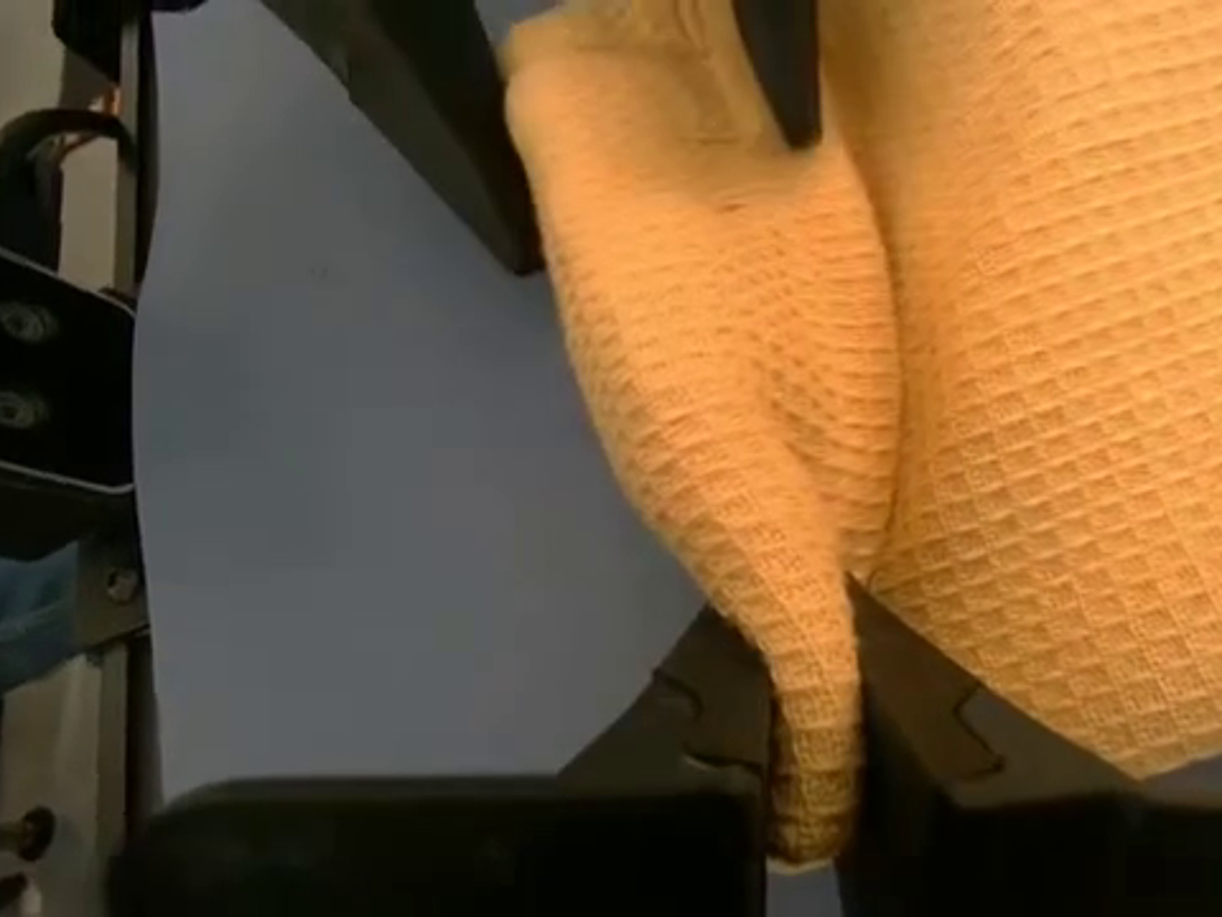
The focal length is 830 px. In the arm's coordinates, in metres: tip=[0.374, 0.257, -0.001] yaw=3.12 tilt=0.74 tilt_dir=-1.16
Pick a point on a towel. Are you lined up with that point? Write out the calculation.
Towel: pixel (803, 668)
Where the gripper would land if lowered straight down: (799, 601)
Error right in the picture ~ 0.008 m
Error up in the picture ~ -0.010 m
Picture right, in the arm's axes = (cos(yaw), sin(yaw)) = (cos(3.12), sin(3.12)) = (-1.000, 0.022)
Picture up, in the arm's axes = (-sin(yaw), cos(yaw)) = (-0.022, -1.000)
Move = error right * picture right + error up * picture up = 0.008 * (-1.000, 0.022) + (-0.010) * (-0.022, -1.000) = (-0.008, 0.010) m
New position = tip + move = (0.374, 0.257) + (-0.008, 0.010) = (0.366, 0.267) m
Length of the move = sqrt((-0.008)**2 + 0.010**2) = 0.013 m
Lined up (within 0.02 m)? 0.013 < 0.02, so yes
